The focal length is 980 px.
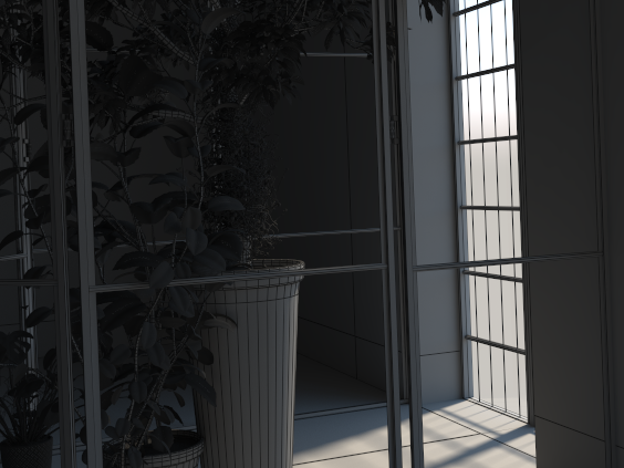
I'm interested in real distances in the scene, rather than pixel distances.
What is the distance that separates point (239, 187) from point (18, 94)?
1.22 metres

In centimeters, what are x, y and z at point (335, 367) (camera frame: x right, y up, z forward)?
(19, -103, 766)

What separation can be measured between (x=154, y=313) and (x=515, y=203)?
7.95ft

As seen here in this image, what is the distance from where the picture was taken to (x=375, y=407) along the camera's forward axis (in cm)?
632

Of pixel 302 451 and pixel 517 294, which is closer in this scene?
pixel 302 451

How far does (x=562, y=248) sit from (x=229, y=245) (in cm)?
149

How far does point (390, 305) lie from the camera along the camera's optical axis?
3.67 m

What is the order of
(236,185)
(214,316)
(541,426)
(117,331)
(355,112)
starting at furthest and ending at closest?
(117,331) → (355,112) → (541,426) → (236,185) → (214,316)

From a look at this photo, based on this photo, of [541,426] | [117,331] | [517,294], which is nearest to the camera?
[541,426]

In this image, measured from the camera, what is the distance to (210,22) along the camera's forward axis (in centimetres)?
324

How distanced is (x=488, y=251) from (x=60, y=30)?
10.0 ft

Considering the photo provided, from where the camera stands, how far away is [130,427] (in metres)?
3.76

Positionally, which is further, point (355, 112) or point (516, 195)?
point (355, 112)

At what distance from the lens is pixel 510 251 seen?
581cm

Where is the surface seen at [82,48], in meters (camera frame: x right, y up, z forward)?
(-0.75, 0.61, 3.27)

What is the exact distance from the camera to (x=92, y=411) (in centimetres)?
331

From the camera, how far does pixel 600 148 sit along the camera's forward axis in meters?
3.97

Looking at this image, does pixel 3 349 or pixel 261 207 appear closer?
pixel 3 349

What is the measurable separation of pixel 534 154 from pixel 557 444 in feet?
4.38

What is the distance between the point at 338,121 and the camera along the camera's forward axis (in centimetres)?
733

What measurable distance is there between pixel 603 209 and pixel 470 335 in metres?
2.49

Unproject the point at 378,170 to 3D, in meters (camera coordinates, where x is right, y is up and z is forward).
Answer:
(0.25, 0.24, 3.64)

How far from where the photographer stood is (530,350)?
5.61 metres
